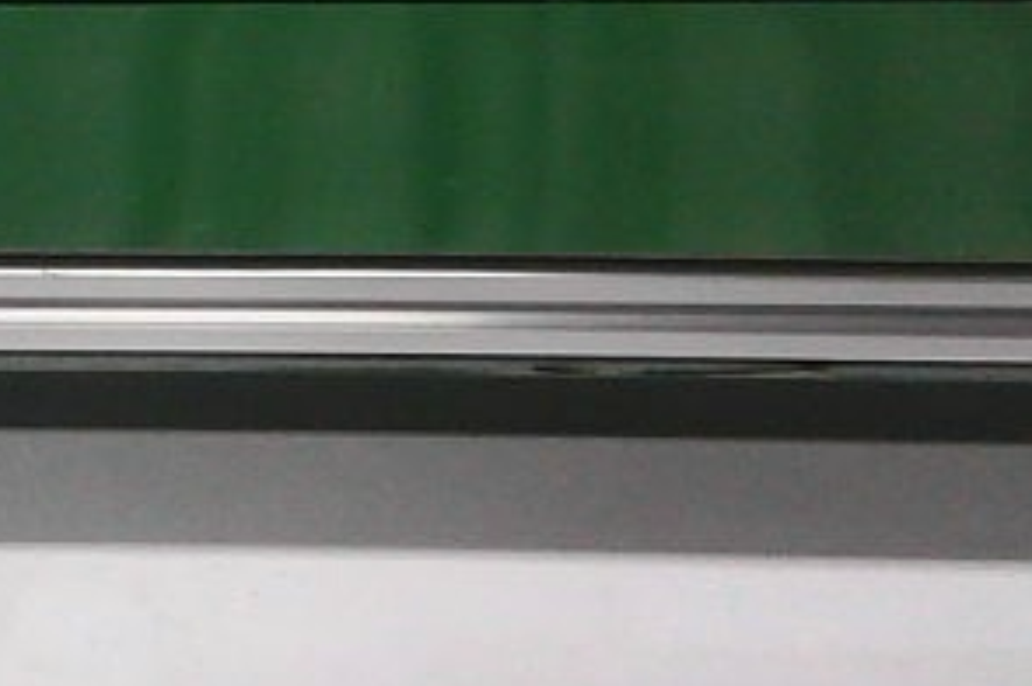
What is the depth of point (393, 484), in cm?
39.9
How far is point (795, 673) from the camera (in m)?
0.338
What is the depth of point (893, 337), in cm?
35.8
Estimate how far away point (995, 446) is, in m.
0.407
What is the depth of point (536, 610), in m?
0.357
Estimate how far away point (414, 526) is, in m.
0.384
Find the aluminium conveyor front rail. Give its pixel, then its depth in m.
(183, 313), 0.366 m
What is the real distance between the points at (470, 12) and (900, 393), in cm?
15.1
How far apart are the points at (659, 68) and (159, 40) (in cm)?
13.6
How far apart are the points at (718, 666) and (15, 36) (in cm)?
24.8
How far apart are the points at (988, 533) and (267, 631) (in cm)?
16.0
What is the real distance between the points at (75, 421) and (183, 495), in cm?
4.2
